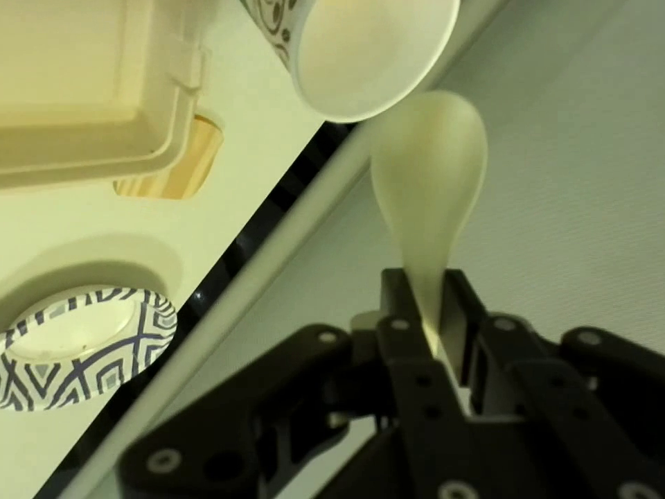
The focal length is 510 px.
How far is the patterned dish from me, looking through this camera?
Roughly 0.458 m.
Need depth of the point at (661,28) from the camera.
Roughly 0.364 m.
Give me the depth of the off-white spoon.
Roughly 0.165 m.
